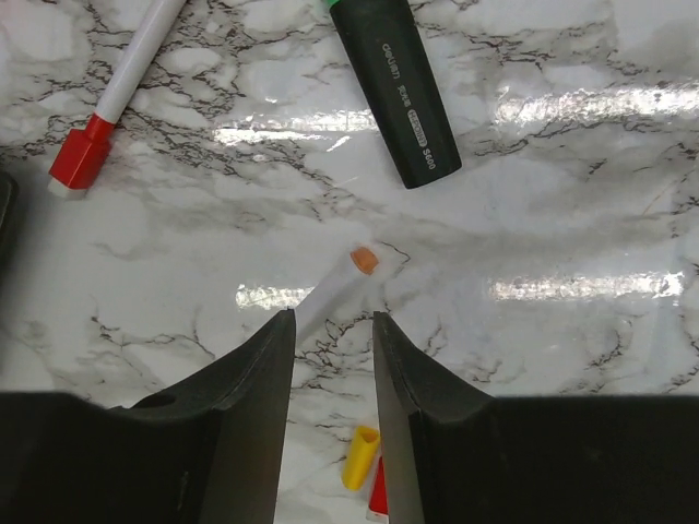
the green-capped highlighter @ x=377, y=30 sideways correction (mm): 15 right
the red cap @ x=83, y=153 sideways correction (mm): 107 left
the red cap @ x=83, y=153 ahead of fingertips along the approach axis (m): 0.070
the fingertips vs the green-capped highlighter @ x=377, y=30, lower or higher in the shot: lower
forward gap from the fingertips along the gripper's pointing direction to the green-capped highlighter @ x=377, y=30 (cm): 8.1
